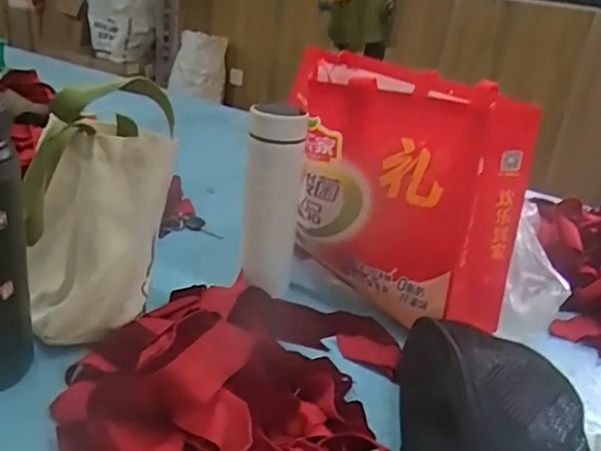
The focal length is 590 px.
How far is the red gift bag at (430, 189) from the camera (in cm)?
65.1
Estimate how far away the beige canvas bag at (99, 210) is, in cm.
59.0
